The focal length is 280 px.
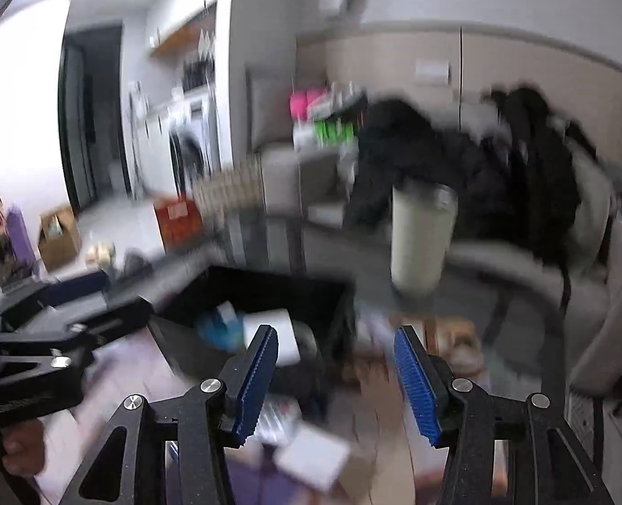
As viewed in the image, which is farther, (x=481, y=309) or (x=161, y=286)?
(x=161, y=286)

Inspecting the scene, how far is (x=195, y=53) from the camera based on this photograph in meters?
2.051

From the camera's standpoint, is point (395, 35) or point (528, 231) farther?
point (395, 35)

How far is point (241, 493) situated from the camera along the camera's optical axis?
146 mm

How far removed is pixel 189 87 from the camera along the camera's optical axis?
1504mm

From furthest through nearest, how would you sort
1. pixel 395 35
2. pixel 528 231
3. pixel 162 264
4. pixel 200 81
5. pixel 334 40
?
pixel 200 81 > pixel 334 40 > pixel 395 35 > pixel 528 231 > pixel 162 264

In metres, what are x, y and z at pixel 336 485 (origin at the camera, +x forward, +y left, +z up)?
(0.152, -0.014, -0.173)

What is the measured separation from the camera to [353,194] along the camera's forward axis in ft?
2.847

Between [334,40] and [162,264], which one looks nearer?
[162,264]

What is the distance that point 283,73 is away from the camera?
4.777 ft

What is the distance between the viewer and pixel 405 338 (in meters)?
0.104

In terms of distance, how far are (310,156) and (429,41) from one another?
92.0cm

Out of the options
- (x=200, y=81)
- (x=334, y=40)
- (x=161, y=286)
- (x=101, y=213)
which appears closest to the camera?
(x=161, y=286)

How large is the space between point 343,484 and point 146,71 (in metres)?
3.455

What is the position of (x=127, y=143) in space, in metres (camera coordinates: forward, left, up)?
(2.318, 1.975, 1.160)

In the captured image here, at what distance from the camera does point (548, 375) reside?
0.203 m

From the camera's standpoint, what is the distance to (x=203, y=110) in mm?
1351

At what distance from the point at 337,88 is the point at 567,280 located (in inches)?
53.16

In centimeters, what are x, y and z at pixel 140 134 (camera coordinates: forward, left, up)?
(227.8, 176.9, 121.5)

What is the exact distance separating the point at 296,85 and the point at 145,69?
2.200 metres

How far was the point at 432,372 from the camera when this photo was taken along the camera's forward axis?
7.8 cm

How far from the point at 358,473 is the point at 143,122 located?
3021mm

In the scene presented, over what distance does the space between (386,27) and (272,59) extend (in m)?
0.677
